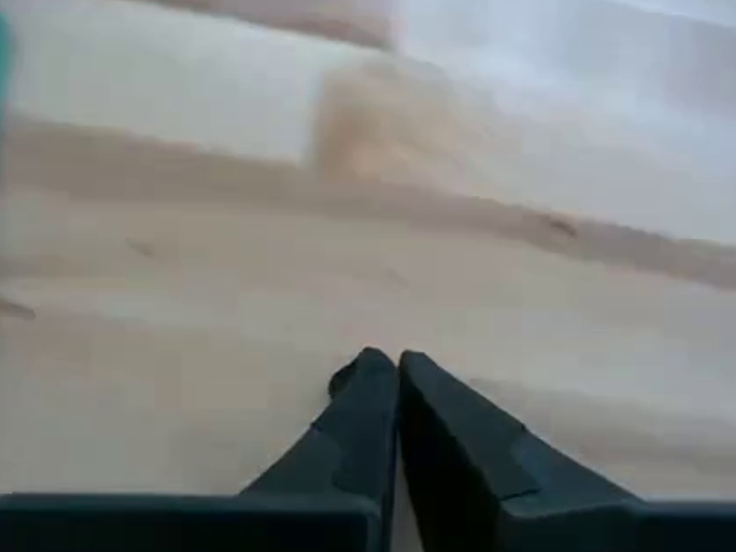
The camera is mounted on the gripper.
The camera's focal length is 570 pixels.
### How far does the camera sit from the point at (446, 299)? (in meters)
About 0.130 m

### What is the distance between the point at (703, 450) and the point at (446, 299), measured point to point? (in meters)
About 0.065 m

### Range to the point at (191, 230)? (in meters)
About 0.123 m

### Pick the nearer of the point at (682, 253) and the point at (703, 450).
The point at (703, 450)

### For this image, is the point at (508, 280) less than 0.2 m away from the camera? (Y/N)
Y

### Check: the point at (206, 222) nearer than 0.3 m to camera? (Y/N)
Y

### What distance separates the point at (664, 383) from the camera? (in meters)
About 0.135 m

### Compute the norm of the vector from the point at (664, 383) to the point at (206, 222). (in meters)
About 0.110 m

